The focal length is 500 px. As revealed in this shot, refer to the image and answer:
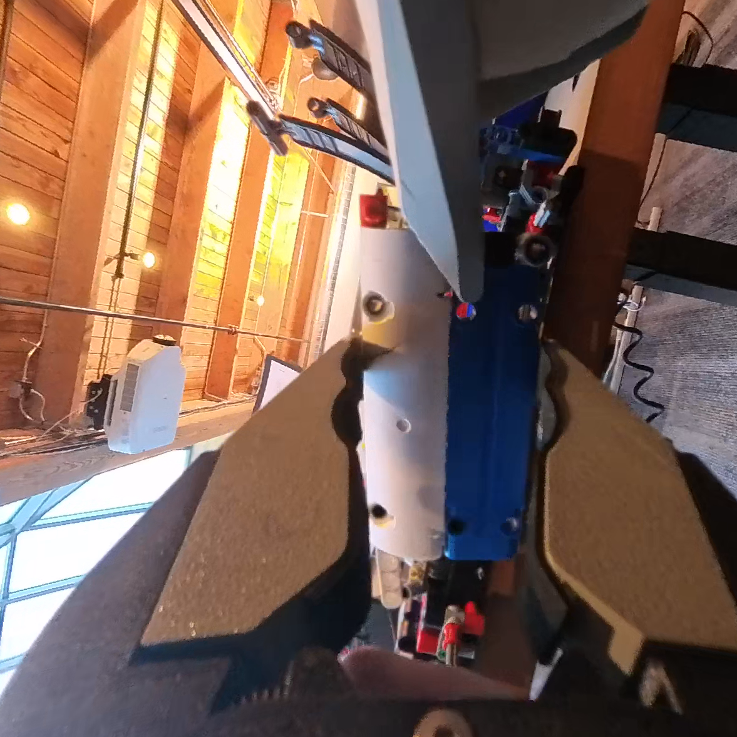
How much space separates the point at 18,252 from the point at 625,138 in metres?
4.080

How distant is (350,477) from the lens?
87mm

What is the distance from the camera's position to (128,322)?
480.5 centimetres

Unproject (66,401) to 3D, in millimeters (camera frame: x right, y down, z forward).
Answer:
(-1989, 248, 3857)

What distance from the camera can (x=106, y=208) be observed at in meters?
3.836

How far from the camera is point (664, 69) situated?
0.212 metres

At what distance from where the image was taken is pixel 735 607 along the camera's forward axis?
0.057m

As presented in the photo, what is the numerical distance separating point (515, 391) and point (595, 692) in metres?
0.090

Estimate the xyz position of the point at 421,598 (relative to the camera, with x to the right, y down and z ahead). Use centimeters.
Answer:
(2.6, 10.2, 21.5)

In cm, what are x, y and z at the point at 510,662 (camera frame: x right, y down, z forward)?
(6.5, 13.2, 21.1)

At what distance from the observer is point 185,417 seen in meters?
5.102

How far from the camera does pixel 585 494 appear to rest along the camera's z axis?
0.077 meters

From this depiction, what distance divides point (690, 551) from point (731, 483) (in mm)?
1304

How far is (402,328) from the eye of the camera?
0.434 ft

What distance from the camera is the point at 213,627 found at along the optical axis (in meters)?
0.067
